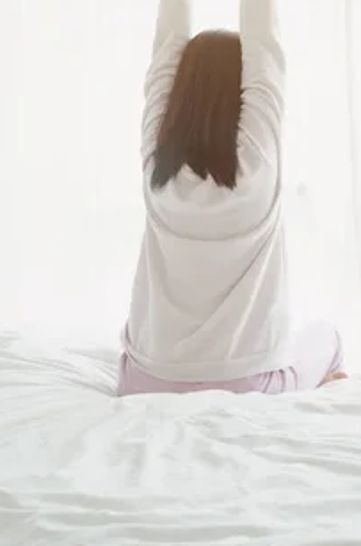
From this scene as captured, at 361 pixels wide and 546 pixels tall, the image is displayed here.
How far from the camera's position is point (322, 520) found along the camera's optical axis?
3.49 ft

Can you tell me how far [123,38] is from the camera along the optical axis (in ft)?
10.7

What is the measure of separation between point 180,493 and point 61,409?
0.46m

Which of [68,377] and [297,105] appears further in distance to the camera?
[297,105]

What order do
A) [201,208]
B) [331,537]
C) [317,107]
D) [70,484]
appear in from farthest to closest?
[317,107] > [201,208] > [70,484] > [331,537]

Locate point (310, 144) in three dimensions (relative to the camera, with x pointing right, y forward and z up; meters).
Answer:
(0.34, 3.01, 0.34)

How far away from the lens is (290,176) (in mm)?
3046

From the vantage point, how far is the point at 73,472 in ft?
4.13

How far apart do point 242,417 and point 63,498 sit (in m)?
0.47

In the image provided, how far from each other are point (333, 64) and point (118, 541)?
216 cm

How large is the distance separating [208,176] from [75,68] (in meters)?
1.67

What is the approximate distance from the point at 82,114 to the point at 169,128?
158 centimetres

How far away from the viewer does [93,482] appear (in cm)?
122

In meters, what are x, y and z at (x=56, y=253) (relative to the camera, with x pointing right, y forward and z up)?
(-0.37, 3.39, 0.06)

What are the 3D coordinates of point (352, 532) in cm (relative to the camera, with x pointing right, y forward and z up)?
(14, 98, -22)

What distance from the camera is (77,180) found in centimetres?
342

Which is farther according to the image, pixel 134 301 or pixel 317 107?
pixel 317 107

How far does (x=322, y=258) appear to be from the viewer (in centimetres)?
301

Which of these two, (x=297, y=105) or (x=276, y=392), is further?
(x=297, y=105)

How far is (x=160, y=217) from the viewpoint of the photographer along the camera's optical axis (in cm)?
189

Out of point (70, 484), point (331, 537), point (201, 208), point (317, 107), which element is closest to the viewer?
point (331, 537)

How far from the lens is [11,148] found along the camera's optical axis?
2.94 m

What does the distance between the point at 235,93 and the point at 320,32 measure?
119 cm
